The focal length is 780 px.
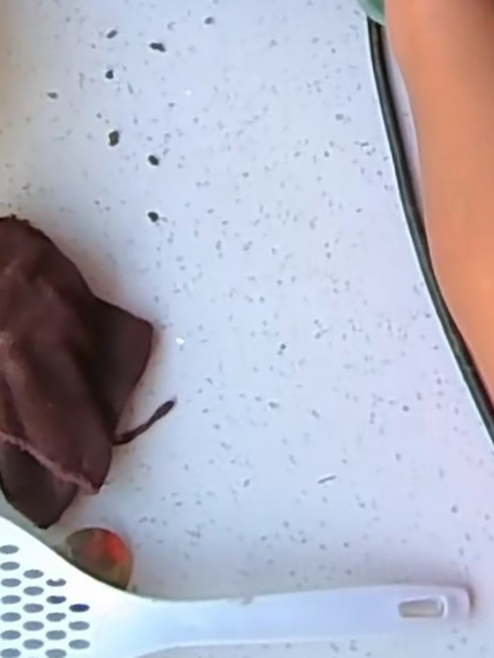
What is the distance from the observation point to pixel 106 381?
39.8 cm

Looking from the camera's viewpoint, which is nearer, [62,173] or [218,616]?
[218,616]

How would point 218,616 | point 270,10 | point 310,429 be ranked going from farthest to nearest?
point 270,10 → point 310,429 → point 218,616

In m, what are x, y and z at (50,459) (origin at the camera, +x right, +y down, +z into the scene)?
(-0.096, 0.064, 0.381)

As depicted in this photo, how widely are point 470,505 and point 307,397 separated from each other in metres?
0.100

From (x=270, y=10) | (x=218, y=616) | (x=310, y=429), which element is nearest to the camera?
(x=218, y=616)

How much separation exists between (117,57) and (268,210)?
131mm

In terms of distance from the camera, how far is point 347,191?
454mm

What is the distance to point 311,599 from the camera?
38.7 centimetres

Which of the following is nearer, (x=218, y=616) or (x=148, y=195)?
(x=218, y=616)

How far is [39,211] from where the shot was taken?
43.3 centimetres

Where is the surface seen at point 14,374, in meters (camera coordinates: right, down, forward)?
(-0.112, 0.022, 0.371)

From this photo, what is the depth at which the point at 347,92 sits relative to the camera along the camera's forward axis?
0.467 meters

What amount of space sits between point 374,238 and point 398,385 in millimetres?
83

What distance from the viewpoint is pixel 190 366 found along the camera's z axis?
424mm

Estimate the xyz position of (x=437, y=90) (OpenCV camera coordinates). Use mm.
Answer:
(74, -93, 306)

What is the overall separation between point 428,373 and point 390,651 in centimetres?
14.2

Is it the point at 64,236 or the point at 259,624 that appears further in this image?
the point at 64,236

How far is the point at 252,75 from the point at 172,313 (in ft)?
0.508

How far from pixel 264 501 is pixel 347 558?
50mm

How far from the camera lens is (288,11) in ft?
1.565

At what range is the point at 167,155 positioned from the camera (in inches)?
17.61

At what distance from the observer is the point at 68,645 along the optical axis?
1.239ft
